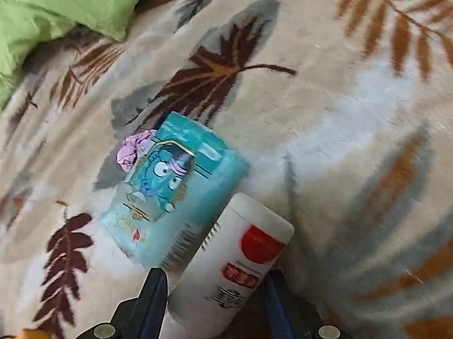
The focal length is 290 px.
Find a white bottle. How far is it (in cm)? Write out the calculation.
Pixel: (248, 236)
Opposite edges: (198, 250), (255, 288)
Size in the image = sqrt((255 - 198)^2 + (288 - 250)^2) = 69 px
True size: about 2.7 cm
Depth = focal length * true size / size in the image = 290 * 2.7 / 69 = 11.3 cm
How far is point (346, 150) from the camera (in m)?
0.123
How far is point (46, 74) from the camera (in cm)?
36.1
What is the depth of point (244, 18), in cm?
19.3
